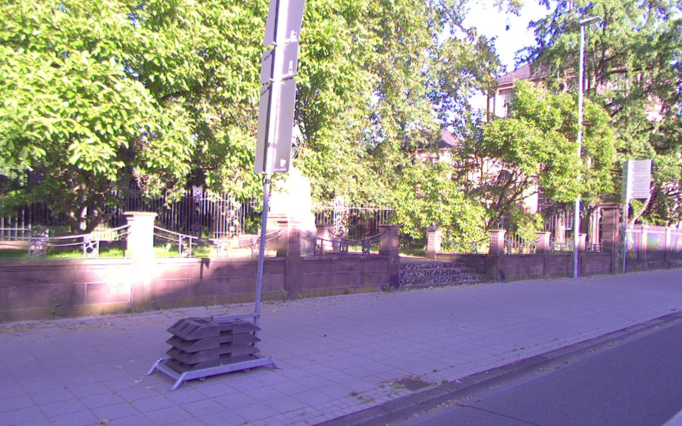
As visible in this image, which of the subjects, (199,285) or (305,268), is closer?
(199,285)

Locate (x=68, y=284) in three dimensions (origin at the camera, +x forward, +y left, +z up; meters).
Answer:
(6.97, 3.83, -0.97)

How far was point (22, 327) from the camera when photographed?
6.11 m

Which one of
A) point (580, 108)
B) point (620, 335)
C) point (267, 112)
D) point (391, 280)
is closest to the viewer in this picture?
point (267, 112)

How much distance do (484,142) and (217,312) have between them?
553 inches

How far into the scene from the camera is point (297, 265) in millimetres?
9821

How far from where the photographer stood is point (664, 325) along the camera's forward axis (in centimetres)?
925

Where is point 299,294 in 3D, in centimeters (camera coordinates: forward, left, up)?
(985, 80, -153)

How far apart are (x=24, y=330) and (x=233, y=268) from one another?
136 inches

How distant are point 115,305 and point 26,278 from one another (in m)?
1.28

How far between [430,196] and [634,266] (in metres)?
10.0

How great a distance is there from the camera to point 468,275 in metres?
14.7

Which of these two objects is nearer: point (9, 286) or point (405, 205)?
point (9, 286)

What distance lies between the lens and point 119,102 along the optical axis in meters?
5.93

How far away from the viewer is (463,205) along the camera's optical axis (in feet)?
64.7

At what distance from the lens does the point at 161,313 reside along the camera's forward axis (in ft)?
24.6

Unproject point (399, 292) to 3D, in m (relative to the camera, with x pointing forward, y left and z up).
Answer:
(11.22, -1.25, -1.66)

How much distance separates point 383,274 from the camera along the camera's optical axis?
11.6m

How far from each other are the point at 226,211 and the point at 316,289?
19.9 meters

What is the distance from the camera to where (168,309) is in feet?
25.9

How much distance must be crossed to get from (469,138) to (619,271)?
7.77 meters

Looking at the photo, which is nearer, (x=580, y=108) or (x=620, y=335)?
(x=620, y=335)

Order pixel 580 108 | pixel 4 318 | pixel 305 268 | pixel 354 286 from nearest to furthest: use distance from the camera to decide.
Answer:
pixel 4 318 < pixel 305 268 < pixel 354 286 < pixel 580 108
